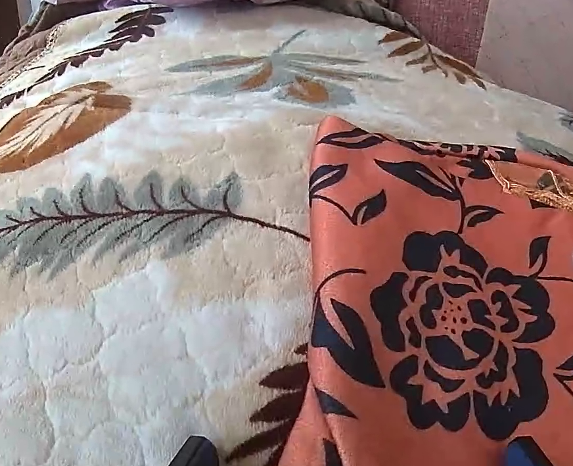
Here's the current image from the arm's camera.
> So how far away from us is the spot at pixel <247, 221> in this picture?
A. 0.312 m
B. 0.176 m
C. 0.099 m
B. 0.176 m
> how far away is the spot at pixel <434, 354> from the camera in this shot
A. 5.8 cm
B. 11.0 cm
B. 11.0 cm
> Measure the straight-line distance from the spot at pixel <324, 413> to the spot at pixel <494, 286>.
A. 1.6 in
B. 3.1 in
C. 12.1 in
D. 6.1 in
B. 3.1 in
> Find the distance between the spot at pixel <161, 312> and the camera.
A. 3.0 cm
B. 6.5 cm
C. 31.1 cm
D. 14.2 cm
D. 14.2 cm
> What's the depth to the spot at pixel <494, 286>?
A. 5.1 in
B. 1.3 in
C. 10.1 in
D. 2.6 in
A. 5.1 in
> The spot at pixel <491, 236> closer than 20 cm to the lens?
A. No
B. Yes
B. Yes
